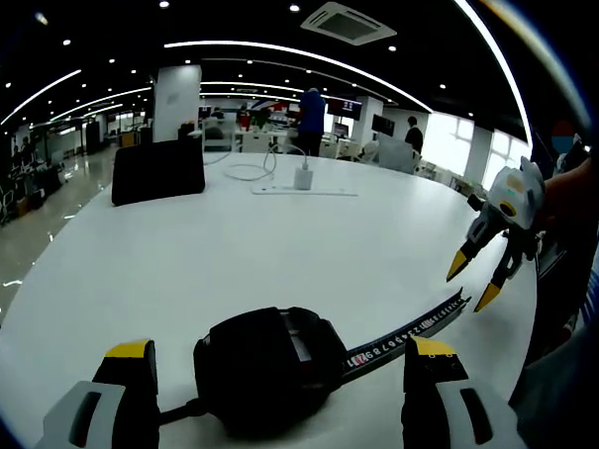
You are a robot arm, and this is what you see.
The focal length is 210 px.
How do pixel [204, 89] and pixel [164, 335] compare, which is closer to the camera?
pixel [164, 335]
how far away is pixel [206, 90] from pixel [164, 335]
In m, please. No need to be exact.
6.8 m
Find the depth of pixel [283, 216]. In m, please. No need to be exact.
0.4 m
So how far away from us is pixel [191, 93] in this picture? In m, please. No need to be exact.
4.0 m
